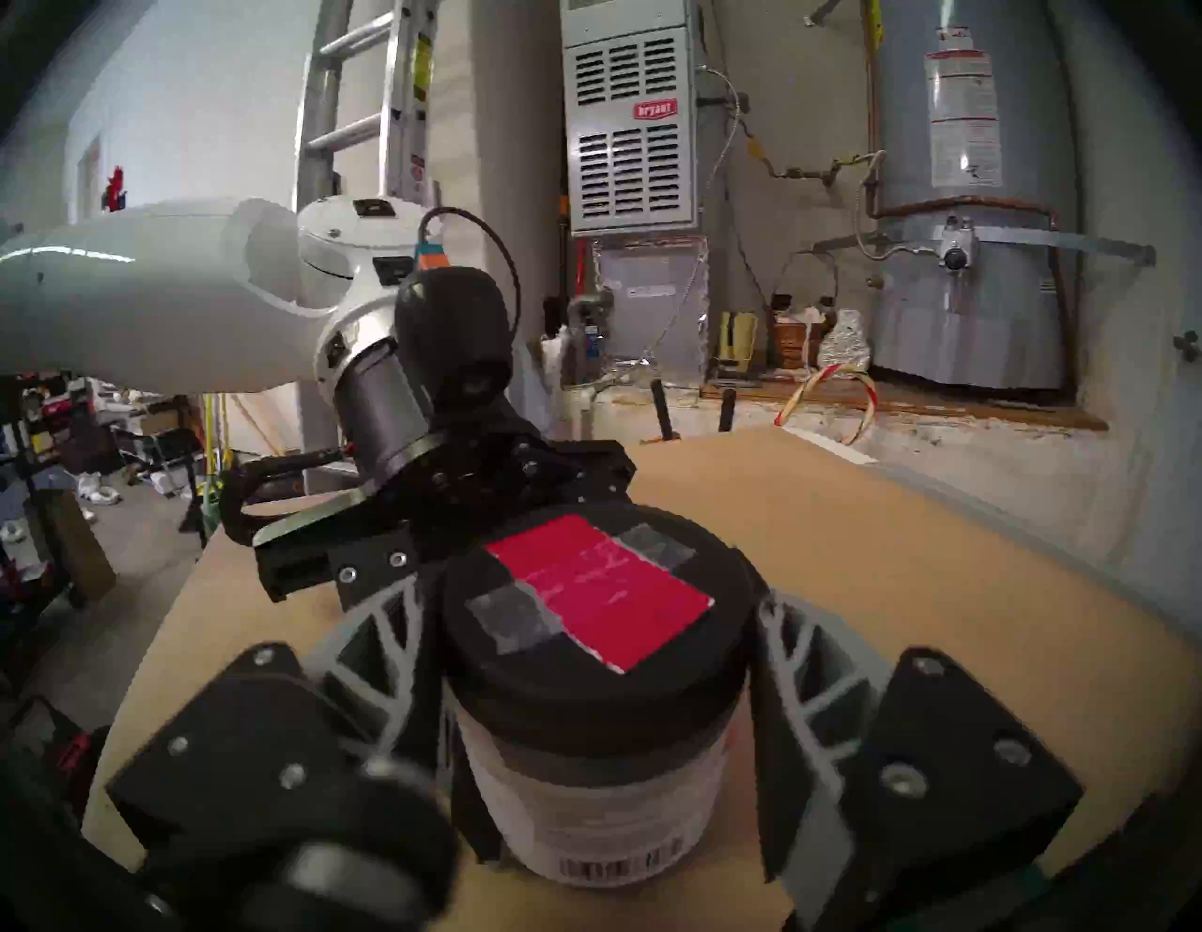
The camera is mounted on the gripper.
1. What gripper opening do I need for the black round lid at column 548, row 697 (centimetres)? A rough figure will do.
6 centimetres
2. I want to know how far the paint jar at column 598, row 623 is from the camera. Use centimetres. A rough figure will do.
9 centimetres
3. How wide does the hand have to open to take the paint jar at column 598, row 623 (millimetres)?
60 millimetres
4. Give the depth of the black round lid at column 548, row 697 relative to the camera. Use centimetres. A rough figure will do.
8 centimetres
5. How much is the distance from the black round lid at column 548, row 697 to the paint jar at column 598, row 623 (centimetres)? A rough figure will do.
2 centimetres
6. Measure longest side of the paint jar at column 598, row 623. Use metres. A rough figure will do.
0.10 metres
